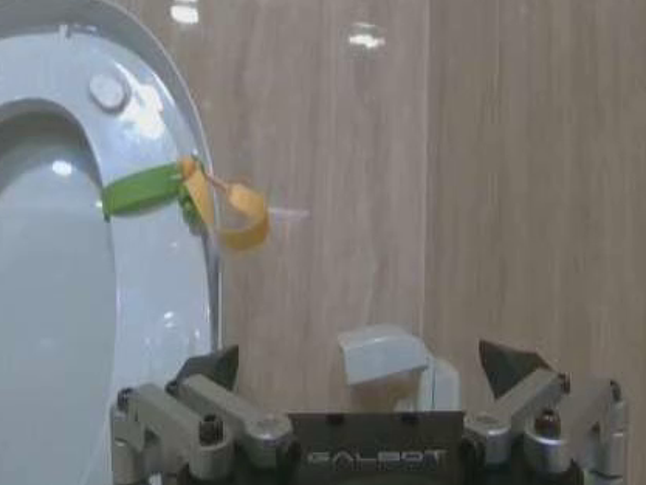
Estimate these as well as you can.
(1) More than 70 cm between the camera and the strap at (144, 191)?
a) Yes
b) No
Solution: b
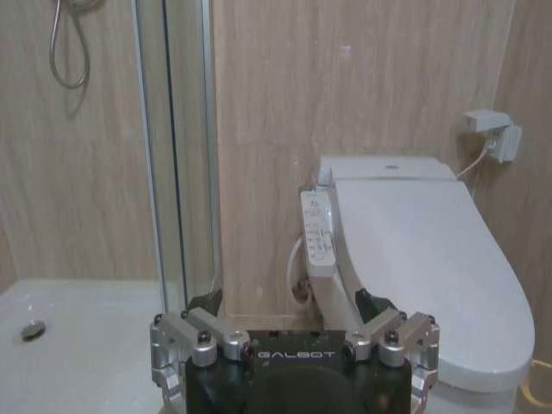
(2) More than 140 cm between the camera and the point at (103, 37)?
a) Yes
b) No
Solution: b
